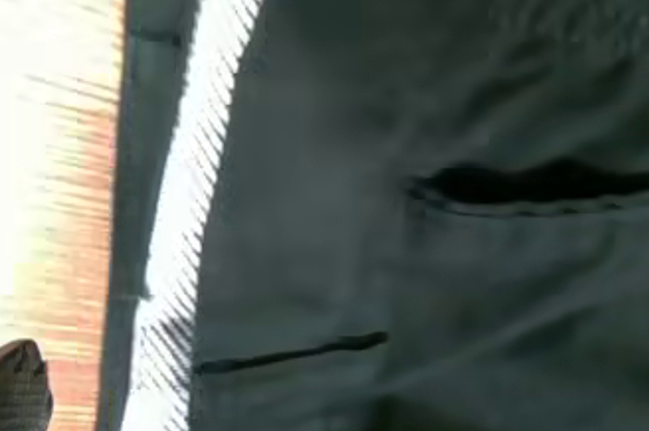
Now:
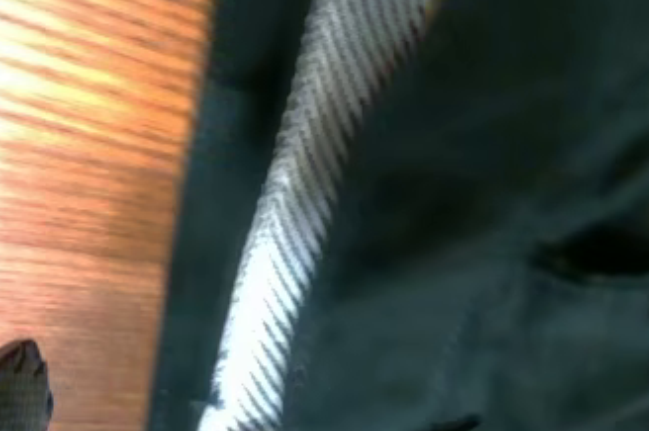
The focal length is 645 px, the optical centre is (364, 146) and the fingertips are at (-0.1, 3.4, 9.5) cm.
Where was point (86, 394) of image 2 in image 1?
[59, 300]
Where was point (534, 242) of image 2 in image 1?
[407, 176]
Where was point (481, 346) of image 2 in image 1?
[376, 268]
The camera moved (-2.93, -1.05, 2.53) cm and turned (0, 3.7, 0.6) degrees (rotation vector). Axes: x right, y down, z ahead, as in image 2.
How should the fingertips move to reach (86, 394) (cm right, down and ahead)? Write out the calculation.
Same point in image 1: (59, 300)
Lens distortion: small
Corrected for the turn = (59, 300) rotated by (0, -3.7, -0.6) degrees = (8, 309)
Disparity in y = 309 - 394 = -85 px
Pixels from centre = 309 - 146 = 163 px
Depth = (focal length * move down - pixels from centre * move ahead) / disparity = (645 * (-1.05) - 163 * 2.53) / (-85) = (-677.25 - 412.39) / (-85) = -1089.64 / (-85) = 12.8 cm
Right of the camera = (x - centre x) * depth / focal length = (86 - 364) * 12.8 / 645 = -5.5 cm
Down from the camera = (y - centre y) * depth / focal length = (394 - 146) * 12.8 / 645 = 4.9 cm
Offset = (right, down, depth) - fingertips = (-5.5, 4.9, 12.8) - (-0.1, 3.4, 9.5) = (-5.4, 1.5, 3.3) cm
Would the fingertips close on that exact spot? no
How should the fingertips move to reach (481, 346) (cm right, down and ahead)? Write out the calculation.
Same point in image 1: (376, 268)
Lens distortion: small
Corrected for the turn = (376, 268) rotated by (0, -3.7, -0.6) degrees = (336, 268)
Disparity in x = 336 - 481 = -145 px
Pixels from centre = 336 - 364 = -28 px
Depth = (focal length * move right - pixels from centre * move ahead) / disparity = (645 * (-2.93) - (-28) * 2.53) / (-145) = (-1889.85 - (-70.84)) / (-145) = -1819.01 / (-145) = 12.5 cm
Right of the camera = (x - centre x) * depth / focal length = (481 - 364) * 12.5 / 645 = 2.3 cm
Down from the camera = (y - centre y) * depth / focal length = (346 - 146) * 12.5 / 645 = 3.9 cm
Offset = (right, down, depth) - fingertips = (2.3, 3.9, 12.5) - (-0.1, 3.4, 9.5) = (2.4, 0.5, 3.0) cm
Would the fingertips close on that exact spot? no
